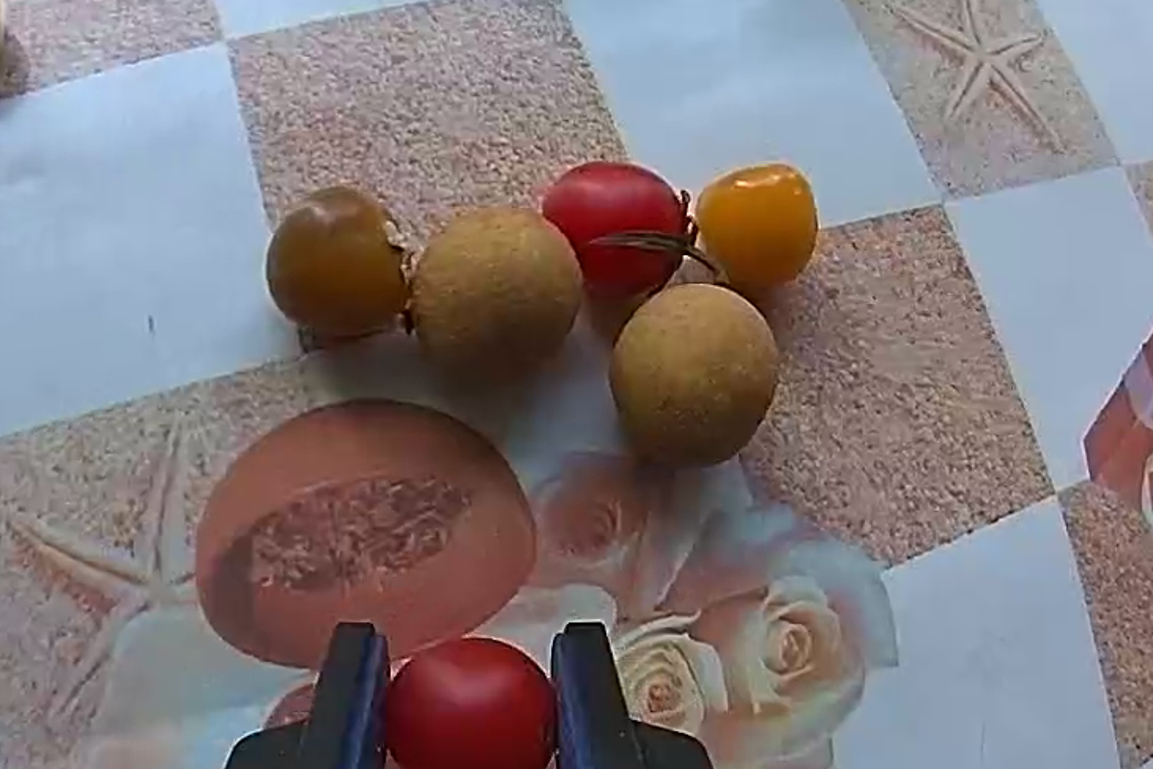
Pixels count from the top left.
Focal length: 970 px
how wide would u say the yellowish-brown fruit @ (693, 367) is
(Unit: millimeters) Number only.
26
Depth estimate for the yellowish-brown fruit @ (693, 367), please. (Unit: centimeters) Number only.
14.1
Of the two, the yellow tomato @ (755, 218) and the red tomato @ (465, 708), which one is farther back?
yellow tomato
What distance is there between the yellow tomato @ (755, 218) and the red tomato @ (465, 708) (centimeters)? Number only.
9.3
